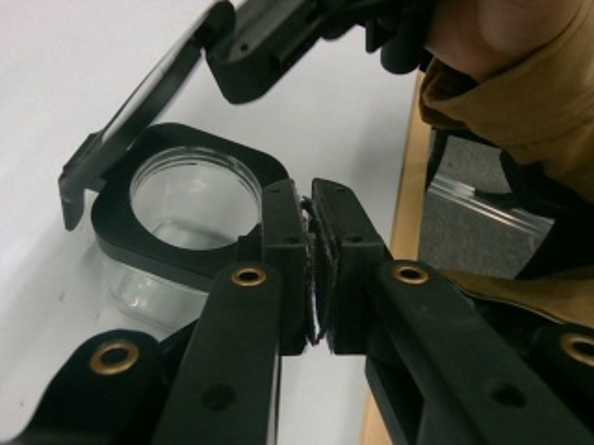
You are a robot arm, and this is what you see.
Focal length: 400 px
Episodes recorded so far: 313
What's the as-the-crow-flies distance from the point at (x=12, y=26) to the tan sleeve near (x=570, y=102)? Tell me briefly.
Answer:
Best guess: 403 millimeters.
Give me the depth of the point at (x=12, y=26). Tell me briefly.
Answer:
Its depth is about 316 millimeters.
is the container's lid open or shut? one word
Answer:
Open
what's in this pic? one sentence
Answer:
A clear container with a black rim and its hinged lid raised sits on a white table, with black gripper jaws in front of it.
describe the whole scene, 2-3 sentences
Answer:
A clear, black-rimmed container with its hinged lid up stands on a white tabletop with a wood-coloured edge. Black gripper jaws fill the foreground, and another black device is near the lid at the top. A person's hand and brown sleeve are at the upper right, with a grey floor visible past the table edge.
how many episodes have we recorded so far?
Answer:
313 episodes
What's the distance to the point at (x=117, y=169) from the camera position? Tell me briefly.
Answer:
Somewhere near 166 millimeters.
